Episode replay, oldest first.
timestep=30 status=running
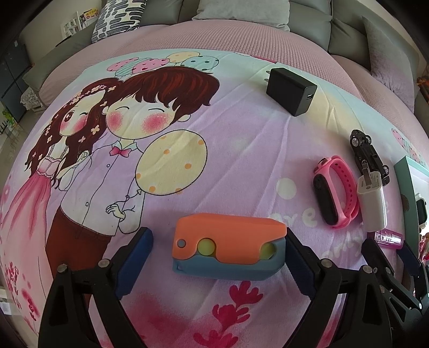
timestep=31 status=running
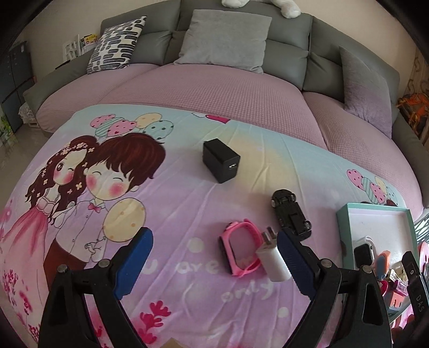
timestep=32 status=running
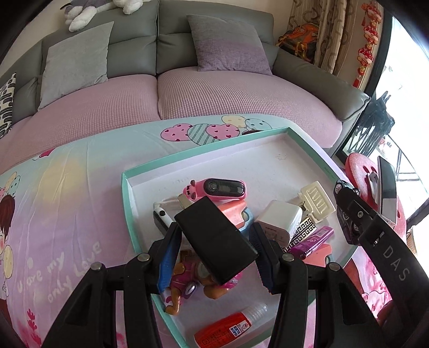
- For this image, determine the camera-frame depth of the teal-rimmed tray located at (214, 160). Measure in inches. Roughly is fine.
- 10 inches
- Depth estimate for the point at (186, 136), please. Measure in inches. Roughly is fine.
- 11 inches
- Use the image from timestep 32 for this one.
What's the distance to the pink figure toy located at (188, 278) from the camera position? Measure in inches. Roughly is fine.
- 5 inches
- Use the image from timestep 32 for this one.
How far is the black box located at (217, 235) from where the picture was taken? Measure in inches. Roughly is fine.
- 4 inches
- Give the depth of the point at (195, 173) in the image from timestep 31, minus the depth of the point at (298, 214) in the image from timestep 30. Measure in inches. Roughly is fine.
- 5 inches
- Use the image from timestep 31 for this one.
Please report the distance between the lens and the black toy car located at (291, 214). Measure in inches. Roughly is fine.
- 7 inches
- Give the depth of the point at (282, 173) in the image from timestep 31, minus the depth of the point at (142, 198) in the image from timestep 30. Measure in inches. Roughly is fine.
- 5 inches
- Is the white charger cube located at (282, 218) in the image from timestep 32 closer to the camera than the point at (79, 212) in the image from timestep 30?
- no
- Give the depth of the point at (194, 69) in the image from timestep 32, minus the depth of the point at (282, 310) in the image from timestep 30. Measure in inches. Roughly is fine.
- 22 inches
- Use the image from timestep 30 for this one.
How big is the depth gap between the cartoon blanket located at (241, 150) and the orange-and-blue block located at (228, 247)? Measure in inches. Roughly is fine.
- 2 inches
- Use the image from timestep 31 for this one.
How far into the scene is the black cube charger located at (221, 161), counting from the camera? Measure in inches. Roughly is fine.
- 8 inches
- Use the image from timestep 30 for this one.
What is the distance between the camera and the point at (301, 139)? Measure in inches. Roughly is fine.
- 6 inches
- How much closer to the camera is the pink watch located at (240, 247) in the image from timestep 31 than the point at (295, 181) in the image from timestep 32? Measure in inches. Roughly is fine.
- 2 inches
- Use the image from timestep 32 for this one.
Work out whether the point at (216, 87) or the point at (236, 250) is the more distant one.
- the point at (216, 87)
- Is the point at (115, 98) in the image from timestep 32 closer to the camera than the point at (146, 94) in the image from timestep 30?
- no
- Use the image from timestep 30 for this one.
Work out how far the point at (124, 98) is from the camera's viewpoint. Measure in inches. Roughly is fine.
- 7 inches
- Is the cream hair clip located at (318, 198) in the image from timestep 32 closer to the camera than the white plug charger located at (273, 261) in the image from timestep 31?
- no
